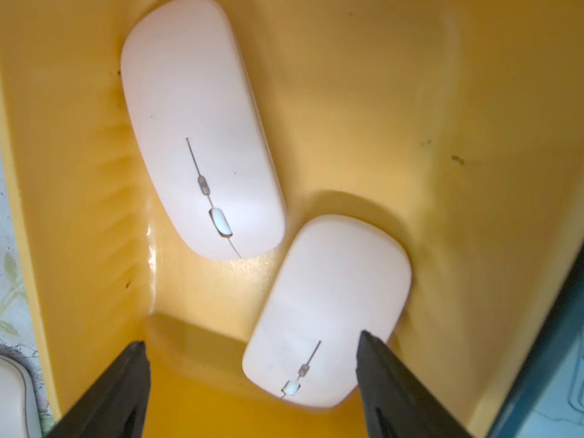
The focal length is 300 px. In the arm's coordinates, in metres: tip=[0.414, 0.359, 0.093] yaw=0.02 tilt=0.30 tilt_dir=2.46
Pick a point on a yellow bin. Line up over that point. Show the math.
Yellow bin: at (458, 52)
Going straight down, the gripper lands at: (277, 268)
Gap right in the picture ≈ 0.062 m
Gap up in the picture ≈ 0.088 m
Picture right, in the arm's axes = (cos(yaw), sin(yaw)) = (cos(0.02), sin(0.02)) = (1.000, 0.020)
Picture up, in the arm's axes = (-sin(yaw), cos(yaw)) = (-0.020, 1.000)
Move = gap right × picture right + gap up × picture up = 0.062 × (1.000, 0.020) + 0.088 × (-0.020, 1.000) = (0.060, 0.089) m
New position = tip + move = (0.414, 0.359) + (0.060, 0.089) = (0.474, 0.448) m
Distance to move = √(0.060² + 0.089²) = 0.107 m
Lined up before moving (within 0.02 m)? 0.107 ≥ 0.02, so no
